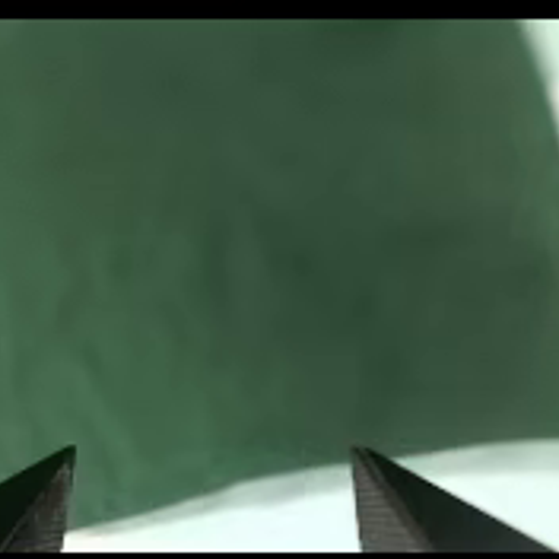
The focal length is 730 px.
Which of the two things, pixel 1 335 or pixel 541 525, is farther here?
pixel 1 335

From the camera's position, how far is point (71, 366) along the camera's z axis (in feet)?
0.931

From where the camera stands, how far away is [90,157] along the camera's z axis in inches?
9.78

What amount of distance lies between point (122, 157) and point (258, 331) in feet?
0.243

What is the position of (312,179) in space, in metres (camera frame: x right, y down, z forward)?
(0.009, -0.028, 0.210)

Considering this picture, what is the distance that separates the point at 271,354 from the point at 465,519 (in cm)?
9.7

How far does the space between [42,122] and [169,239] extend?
0.215 feet

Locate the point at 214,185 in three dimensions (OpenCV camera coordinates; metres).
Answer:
(-0.020, -0.029, 0.227)

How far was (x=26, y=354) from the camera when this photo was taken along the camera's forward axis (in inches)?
11.65

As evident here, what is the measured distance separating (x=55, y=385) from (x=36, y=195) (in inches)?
3.13

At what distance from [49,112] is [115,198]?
4.0 centimetres

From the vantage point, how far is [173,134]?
0.229 m

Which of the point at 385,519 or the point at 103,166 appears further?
the point at 103,166

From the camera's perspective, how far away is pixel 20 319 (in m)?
0.292

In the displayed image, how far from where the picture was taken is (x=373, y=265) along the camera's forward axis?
0.208m

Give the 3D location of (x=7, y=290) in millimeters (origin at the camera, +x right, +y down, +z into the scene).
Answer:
(-112, 4, 291)

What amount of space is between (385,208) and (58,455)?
0.355 feet

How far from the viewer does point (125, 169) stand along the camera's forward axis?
242 millimetres

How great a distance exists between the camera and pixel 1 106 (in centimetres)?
26.4

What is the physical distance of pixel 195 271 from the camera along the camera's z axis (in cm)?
23.9

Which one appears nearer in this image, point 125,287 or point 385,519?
point 385,519
